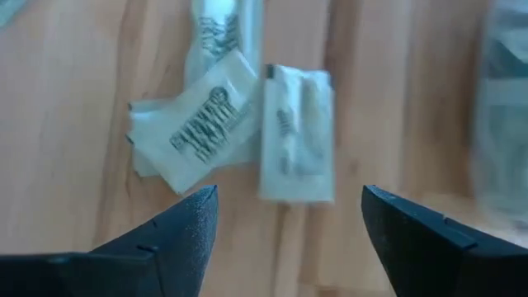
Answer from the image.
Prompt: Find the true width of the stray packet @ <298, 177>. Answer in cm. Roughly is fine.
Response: 3 cm

